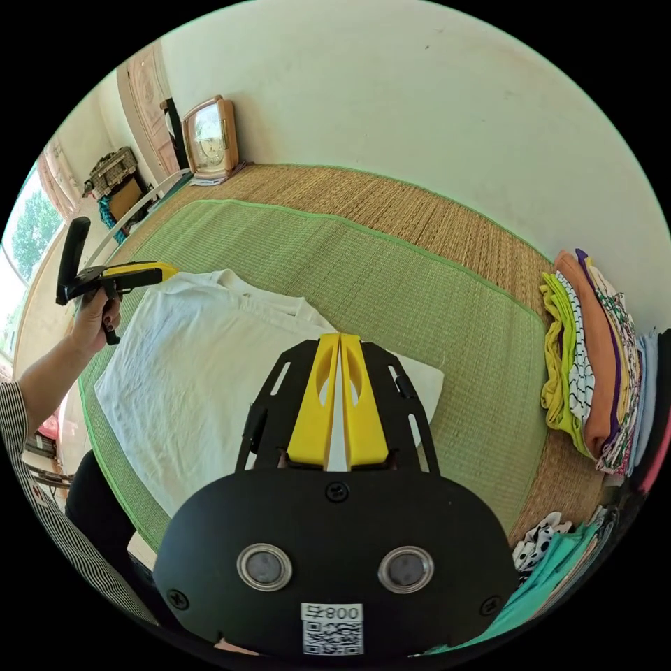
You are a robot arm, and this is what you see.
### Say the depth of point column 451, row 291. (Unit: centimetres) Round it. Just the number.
31

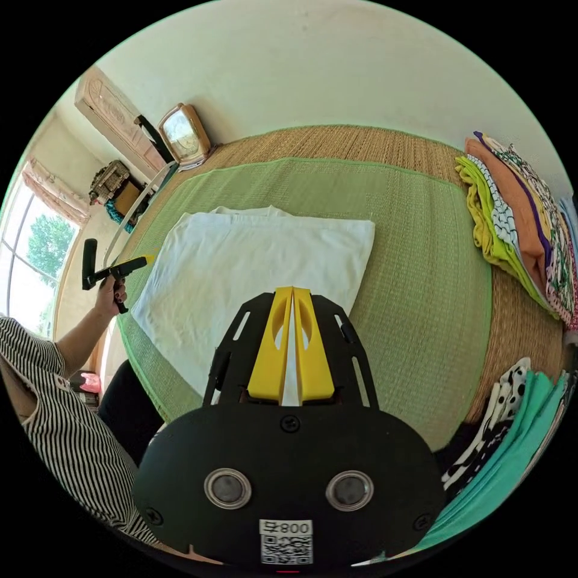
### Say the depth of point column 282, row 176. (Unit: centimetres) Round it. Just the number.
41

